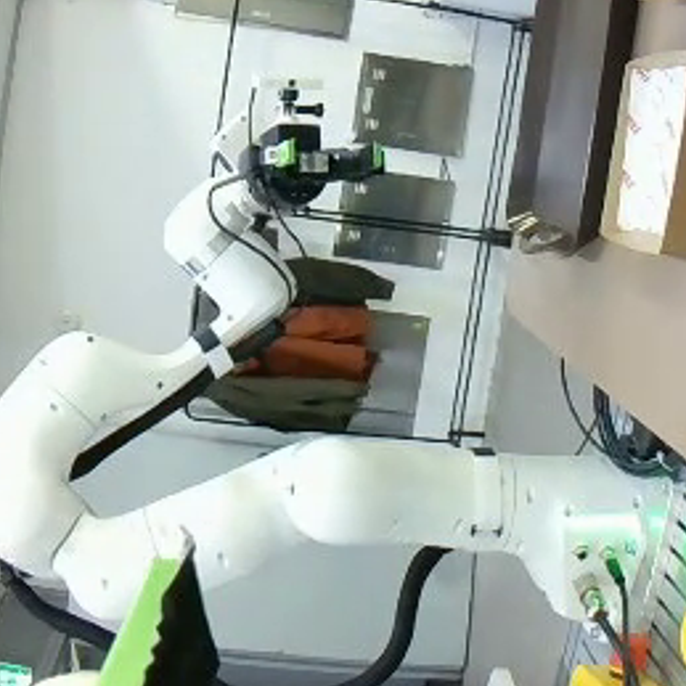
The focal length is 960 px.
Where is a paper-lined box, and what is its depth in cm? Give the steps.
Pixel: (666, 117)
Edges: (649, 252), (678, 53)
Apparent size = √((678 − 649)² + (252 − 53)²) = 201 px
Actual size ≈ 14.8 cm
Distance from the camera = focal length × actual size ÷ apparent size = 960 × 14.8 ÷ 201 = 70.7 cm
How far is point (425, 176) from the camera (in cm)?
448.3
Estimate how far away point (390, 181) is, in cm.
446.6
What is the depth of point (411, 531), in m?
0.961
